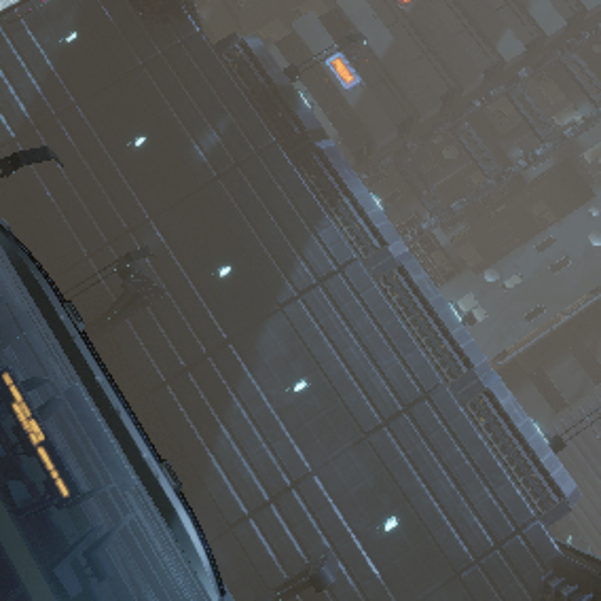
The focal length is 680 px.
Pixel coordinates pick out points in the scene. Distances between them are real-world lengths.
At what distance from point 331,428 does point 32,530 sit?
16.6m

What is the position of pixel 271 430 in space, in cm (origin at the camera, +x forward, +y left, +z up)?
(2564, 99, -496)

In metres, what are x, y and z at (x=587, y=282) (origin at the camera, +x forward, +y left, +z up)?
(38.49, -16.92, 1.01)

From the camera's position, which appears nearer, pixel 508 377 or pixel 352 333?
pixel 352 333

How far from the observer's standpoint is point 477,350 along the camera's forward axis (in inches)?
1048

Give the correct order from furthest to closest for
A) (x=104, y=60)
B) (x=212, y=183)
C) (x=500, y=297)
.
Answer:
(x=500, y=297)
(x=104, y=60)
(x=212, y=183)

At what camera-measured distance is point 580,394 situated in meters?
38.6

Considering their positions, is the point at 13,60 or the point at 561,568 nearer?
the point at 561,568

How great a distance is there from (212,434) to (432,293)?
10287mm

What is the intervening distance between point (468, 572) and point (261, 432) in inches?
362

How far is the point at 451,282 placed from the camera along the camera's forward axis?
39.1m

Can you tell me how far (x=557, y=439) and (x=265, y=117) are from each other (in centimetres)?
1822

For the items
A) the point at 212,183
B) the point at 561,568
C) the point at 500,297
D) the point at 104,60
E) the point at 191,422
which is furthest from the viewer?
the point at 500,297

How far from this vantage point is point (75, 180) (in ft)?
93.4

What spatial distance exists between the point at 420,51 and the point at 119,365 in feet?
83.5

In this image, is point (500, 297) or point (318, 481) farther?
point (500, 297)

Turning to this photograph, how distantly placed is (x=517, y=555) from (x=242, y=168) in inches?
725

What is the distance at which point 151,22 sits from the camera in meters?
29.5

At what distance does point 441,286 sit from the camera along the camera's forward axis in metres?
39.1

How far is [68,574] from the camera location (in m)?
9.01

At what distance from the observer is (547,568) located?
23.8m

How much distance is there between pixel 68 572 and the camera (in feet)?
29.7

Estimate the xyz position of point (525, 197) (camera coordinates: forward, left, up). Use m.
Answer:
(44.50, -15.23, 6.82)
